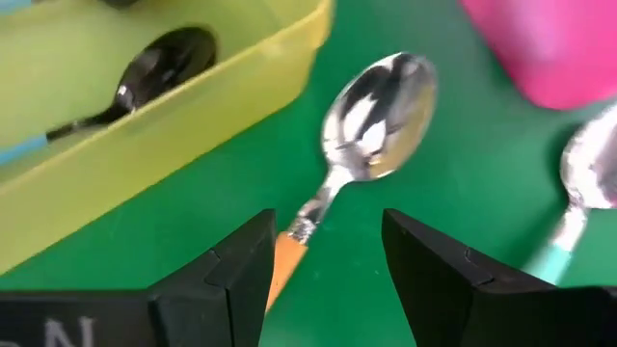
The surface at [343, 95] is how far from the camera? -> 0.142 metres
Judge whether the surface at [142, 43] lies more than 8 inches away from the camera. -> nope
